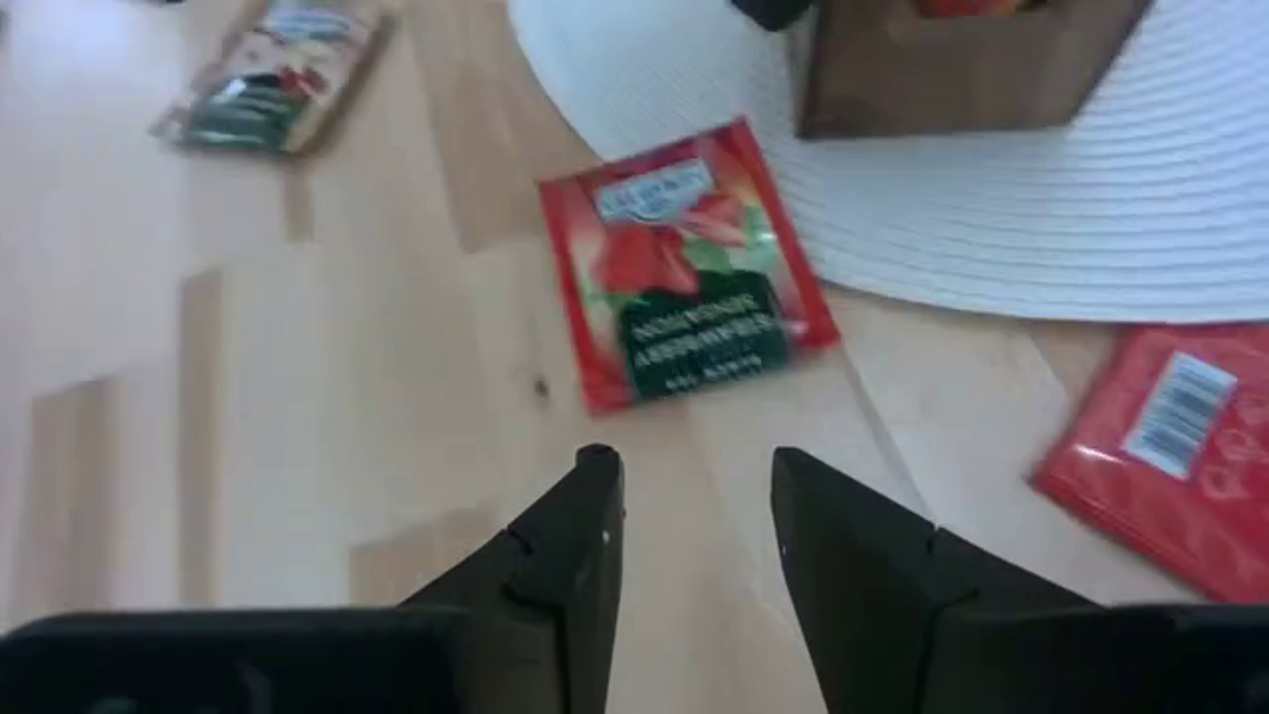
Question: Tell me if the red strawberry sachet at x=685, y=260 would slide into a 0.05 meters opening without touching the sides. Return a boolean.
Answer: false

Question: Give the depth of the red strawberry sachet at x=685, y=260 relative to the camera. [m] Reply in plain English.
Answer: The red strawberry sachet at x=685, y=260 appears at a camera distance of 0.18 meters.

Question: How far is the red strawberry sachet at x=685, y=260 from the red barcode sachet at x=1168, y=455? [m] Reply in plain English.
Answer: The direct distance between the red strawberry sachet at x=685, y=260 and the red barcode sachet at x=1168, y=455 works out to 0.12 meters.

